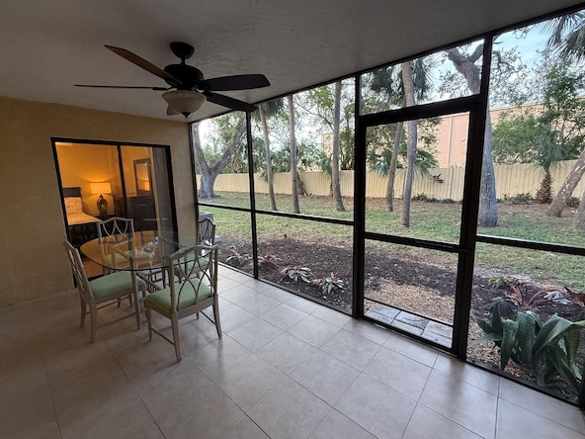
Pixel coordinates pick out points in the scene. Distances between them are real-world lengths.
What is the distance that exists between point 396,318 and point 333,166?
70.1 inches

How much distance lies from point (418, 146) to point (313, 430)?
2115mm

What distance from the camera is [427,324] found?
232 cm

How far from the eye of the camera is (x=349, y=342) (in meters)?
2.22

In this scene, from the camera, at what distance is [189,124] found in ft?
13.8

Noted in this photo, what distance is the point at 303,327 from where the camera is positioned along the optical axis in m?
2.44

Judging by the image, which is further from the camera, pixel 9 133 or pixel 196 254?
pixel 9 133

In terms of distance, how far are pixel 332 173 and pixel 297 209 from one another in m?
0.66

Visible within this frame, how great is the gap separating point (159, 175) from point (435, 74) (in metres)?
4.04

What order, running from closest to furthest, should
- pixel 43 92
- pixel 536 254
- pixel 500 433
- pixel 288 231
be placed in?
1. pixel 500 433
2. pixel 536 254
3. pixel 43 92
4. pixel 288 231

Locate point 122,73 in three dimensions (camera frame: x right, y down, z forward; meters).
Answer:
(-1.49, -1.28, 2.19)

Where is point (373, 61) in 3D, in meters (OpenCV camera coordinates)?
(0.66, -1.30, 2.06)

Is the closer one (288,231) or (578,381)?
(578,381)

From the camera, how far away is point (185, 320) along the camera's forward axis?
2611 mm

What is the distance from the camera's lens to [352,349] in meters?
2.13

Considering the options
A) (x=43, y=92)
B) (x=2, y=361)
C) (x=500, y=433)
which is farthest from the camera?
(x=43, y=92)

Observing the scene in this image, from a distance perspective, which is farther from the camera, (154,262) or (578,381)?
(154,262)

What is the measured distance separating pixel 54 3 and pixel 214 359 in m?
2.43

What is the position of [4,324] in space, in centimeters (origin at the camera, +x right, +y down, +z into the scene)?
(-287, 104, 257)

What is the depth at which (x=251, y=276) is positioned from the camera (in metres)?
3.68

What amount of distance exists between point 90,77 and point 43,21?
88cm

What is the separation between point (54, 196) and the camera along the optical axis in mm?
3089

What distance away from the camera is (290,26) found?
1.56 meters
